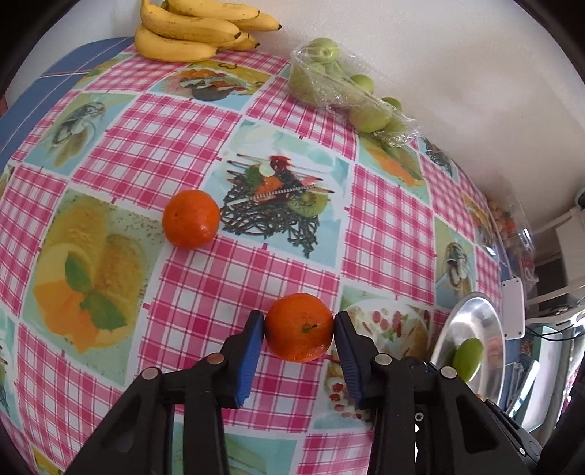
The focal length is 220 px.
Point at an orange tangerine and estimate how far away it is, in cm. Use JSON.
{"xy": [299, 331], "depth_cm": 11.0}
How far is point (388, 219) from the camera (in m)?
0.211
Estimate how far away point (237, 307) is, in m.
0.139
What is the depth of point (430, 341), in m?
0.190
